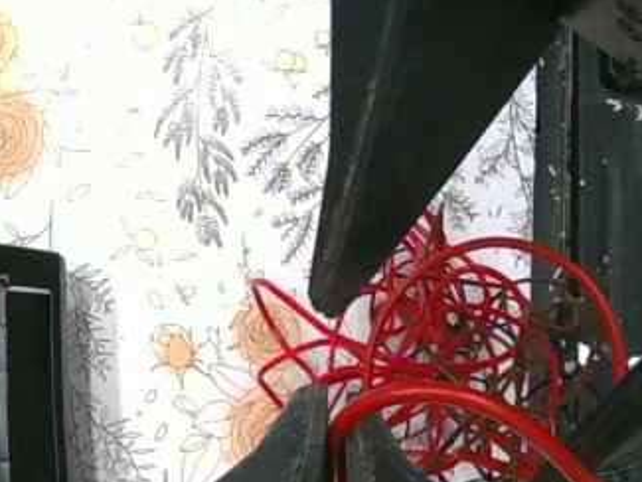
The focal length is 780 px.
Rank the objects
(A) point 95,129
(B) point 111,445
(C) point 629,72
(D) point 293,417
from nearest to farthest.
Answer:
(D) point 293,417
(B) point 111,445
(A) point 95,129
(C) point 629,72

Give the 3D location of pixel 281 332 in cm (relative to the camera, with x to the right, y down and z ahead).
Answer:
(-1.6, 3.9, 32.5)

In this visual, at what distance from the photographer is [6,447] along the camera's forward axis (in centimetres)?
26.2

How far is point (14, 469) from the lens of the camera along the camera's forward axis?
0.262 metres

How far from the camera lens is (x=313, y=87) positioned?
34.8 cm

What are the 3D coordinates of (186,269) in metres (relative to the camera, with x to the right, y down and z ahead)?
(-0.056, 0.012, 0.326)

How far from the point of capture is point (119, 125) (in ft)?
1.100

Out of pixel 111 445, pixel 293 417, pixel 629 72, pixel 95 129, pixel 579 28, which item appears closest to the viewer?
pixel 293 417

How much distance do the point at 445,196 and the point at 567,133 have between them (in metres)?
0.067

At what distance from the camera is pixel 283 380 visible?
1.056 feet

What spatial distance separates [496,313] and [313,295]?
0.173 meters

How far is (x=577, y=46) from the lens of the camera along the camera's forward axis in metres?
0.367

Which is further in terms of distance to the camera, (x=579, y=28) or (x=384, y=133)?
(x=579, y=28)

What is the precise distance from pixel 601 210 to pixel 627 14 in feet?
0.751

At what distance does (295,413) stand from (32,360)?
0.181 m

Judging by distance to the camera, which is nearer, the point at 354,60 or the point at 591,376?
the point at 354,60

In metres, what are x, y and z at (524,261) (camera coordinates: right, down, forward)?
(0.091, 0.009, 0.343)

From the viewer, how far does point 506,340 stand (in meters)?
0.332

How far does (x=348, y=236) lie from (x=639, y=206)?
0.248 metres

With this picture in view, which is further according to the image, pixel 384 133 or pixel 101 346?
pixel 101 346

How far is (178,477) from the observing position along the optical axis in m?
0.309

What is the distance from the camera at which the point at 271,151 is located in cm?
34.0

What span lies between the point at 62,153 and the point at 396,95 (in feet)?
0.762
